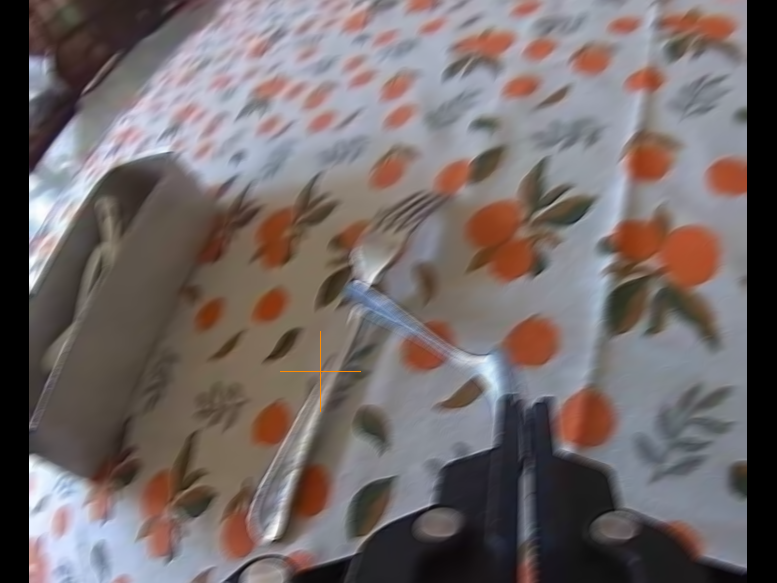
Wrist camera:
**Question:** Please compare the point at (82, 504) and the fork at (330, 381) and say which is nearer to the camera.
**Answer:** That would be the fork at (330, 381).

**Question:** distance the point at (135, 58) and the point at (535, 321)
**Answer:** I'd say 40.9 inches.

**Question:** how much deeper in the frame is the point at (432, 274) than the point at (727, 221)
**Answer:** 2.3 inches, approximately.

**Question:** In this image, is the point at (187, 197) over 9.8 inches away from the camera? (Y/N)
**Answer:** Y

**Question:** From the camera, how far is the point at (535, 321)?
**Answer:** Around 7.9 inches.

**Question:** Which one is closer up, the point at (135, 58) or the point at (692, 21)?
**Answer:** Pretty sure it's the point at (692, 21).

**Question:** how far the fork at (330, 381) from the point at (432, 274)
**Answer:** Around 2.5 inches, point to point.

